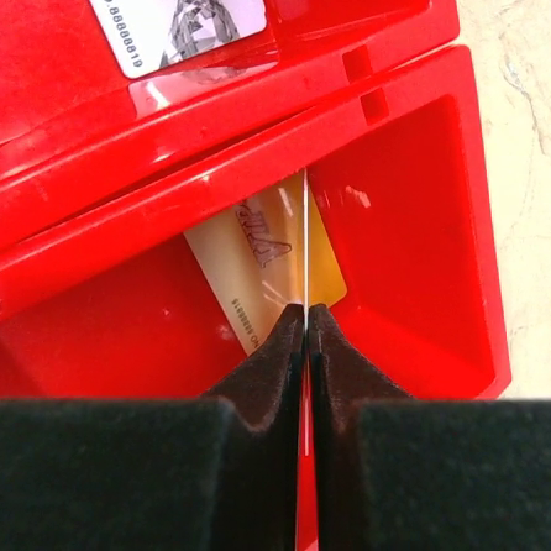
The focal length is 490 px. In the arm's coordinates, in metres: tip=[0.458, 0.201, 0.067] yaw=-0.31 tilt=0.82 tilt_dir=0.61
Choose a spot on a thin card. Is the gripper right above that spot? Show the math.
Thin card: at (166, 10)
Where the gripper would land: (239, 274)
Gap right in the image ≈ -0.021 m
Gap up in the image ≈ 0.092 m
Image right, in the arm's axes = (cos(yaw), sin(yaw)) = (cos(-0.31), sin(-0.31)) = (0.952, -0.305)
Image up, in the arm's axes = (-sin(yaw), cos(yaw)) = (0.305, 0.952)
Move = gap right · image right + gap up · image up = -0.021 · (0.952, -0.305) + 0.092 · (0.305, 0.952) = (0.008, 0.094) m
Goal = tip + move = (0.458, 0.201) + (0.008, 0.094) = (0.466, 0.295) m
Distance to move = √(0.008² + 0.094²) = 0.094 m
Lined up (within 0.02 m)? 0.094 ≥ 0.02, so no
